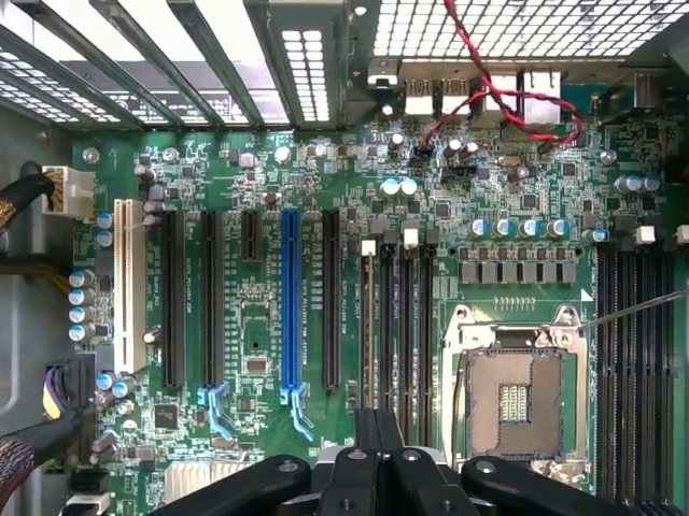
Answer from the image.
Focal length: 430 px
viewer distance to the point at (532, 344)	8.7 in
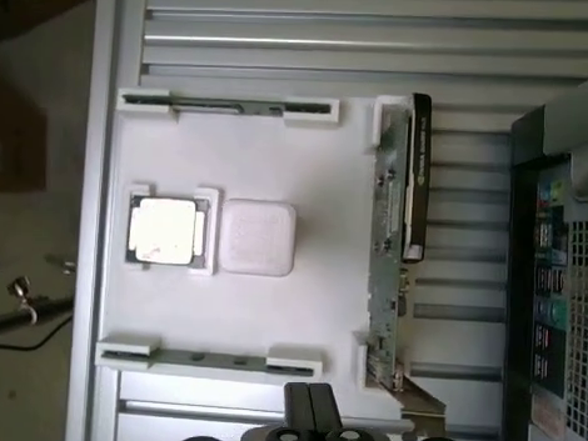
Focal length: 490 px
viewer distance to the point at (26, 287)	21.0 in
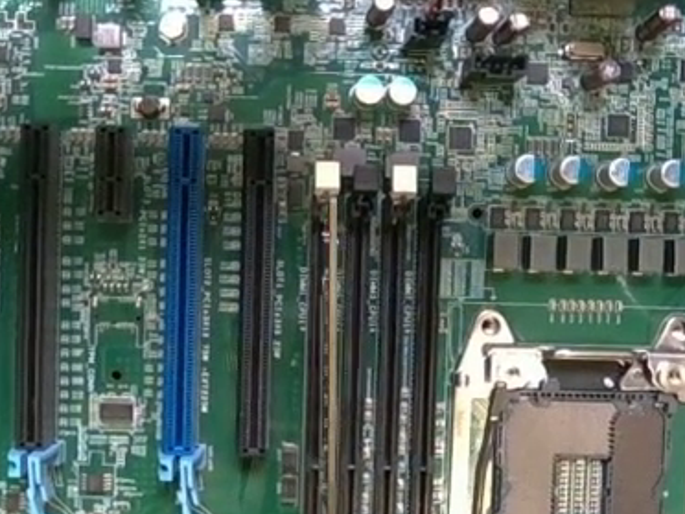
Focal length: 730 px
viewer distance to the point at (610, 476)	8.5 in
